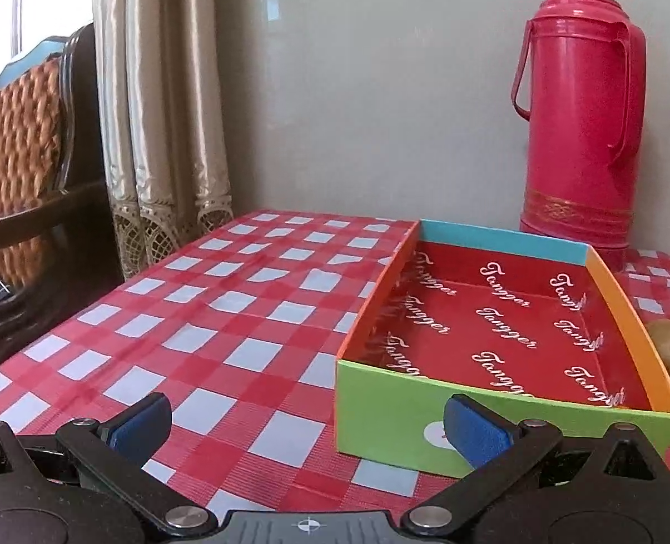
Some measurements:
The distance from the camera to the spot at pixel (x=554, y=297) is 36.0 centimetres.
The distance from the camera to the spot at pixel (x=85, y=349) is 28.6 centimetres.
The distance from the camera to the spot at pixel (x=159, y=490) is 6.3 centimetres.
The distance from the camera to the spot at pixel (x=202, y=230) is 67.7 centimetres.
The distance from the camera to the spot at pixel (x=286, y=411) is 23.1 centimetres.
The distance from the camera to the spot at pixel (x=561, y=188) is 41.4 centimetres.
